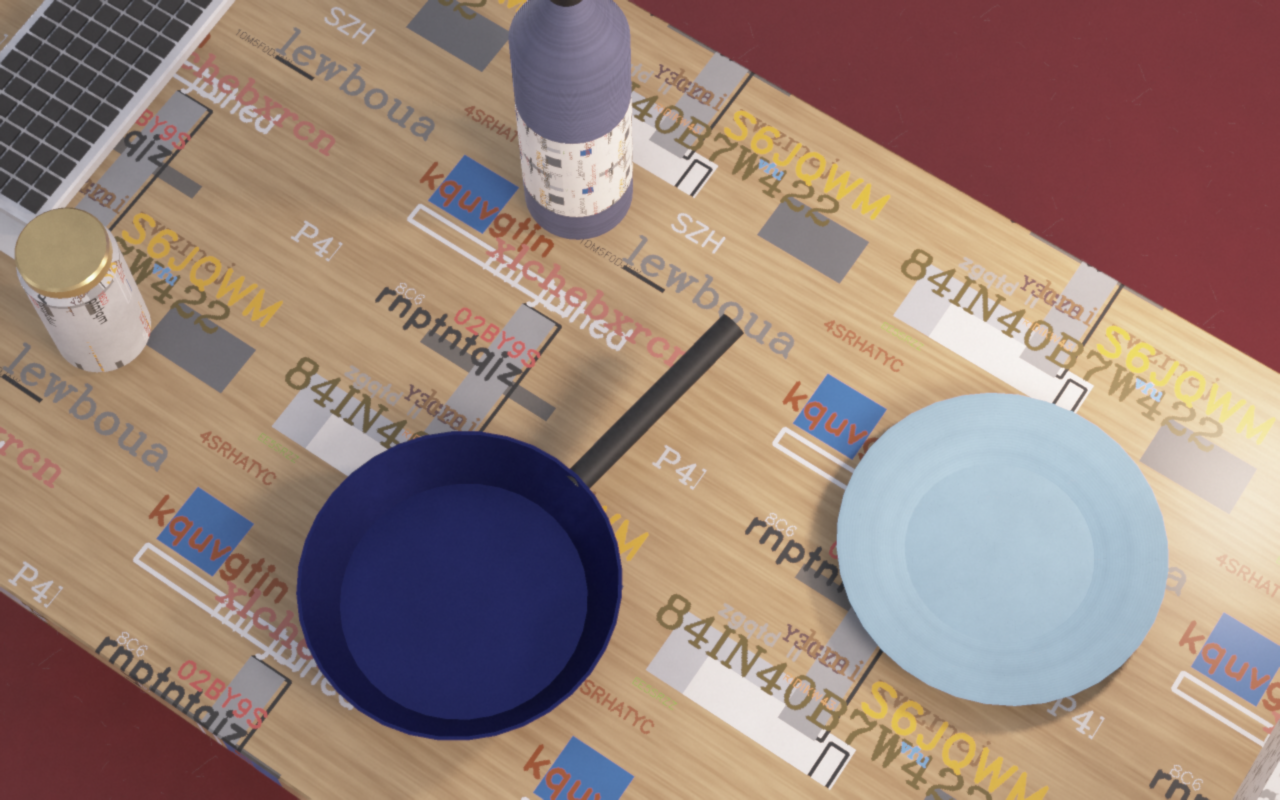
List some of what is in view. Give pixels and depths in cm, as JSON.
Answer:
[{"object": "jar", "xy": [82, 289], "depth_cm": 168.4}, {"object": "plate", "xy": [1002, 549], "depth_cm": 174.4}]

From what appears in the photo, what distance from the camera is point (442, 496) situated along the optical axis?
69.40 inches

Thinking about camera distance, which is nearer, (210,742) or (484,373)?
(484,373)

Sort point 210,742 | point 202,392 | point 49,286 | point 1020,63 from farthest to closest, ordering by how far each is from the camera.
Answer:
point 1020,63 → point 210,742 → point 202,392 → point 49,286

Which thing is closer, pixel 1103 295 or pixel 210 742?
pixel 1103 295

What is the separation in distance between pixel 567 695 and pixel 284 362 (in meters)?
0.37

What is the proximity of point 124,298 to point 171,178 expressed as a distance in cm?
17.4

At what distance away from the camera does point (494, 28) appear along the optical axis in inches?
76.08

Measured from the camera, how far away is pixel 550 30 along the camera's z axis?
5.292 ft

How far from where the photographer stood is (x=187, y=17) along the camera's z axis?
1.92 meters

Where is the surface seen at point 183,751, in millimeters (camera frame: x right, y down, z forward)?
(-474, 365, 2390)

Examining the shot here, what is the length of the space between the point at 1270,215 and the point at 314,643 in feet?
4.61

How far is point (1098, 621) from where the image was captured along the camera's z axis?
1.72 metres

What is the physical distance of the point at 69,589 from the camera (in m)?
1.74

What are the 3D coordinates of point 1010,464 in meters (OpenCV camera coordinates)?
(0.285, 0.050, 1.771)

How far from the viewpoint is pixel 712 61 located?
191.9 centimetres

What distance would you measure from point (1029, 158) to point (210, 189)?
44.42 inches

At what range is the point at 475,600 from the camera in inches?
68.10
